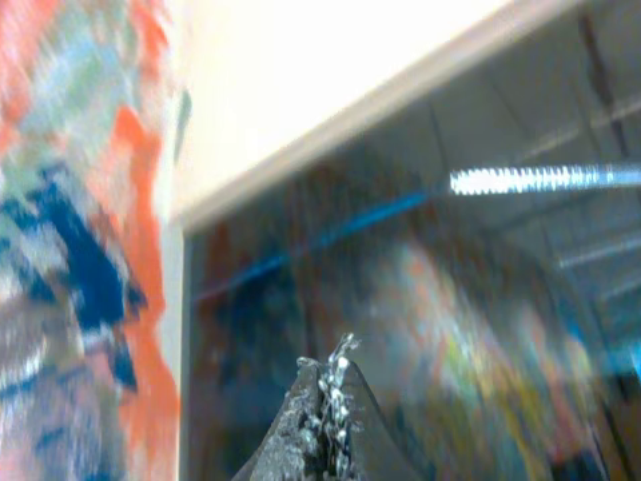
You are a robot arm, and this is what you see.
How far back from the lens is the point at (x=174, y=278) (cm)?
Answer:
106.1 centimeters or so.
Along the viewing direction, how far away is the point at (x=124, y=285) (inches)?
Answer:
Its depth is about 37.7 inches.
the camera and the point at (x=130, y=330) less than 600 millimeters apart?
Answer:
No
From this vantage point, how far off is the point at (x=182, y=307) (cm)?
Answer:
Approximately 104.9 centimeters.
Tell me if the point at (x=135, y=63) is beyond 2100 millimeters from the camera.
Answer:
No
